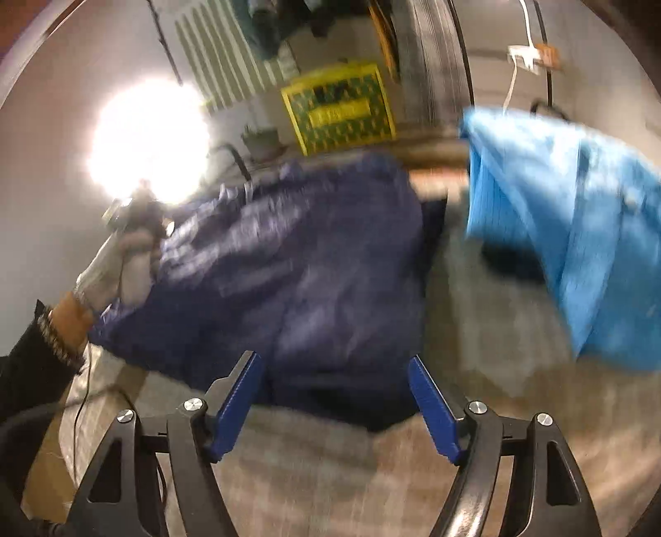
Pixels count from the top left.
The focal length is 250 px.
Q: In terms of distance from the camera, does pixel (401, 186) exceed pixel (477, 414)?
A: Yes.
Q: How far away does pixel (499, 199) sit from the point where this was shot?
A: 6.1 inches.
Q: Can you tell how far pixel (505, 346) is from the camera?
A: 6.4 inches.
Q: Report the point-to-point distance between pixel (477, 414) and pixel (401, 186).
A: 10.6 inches.
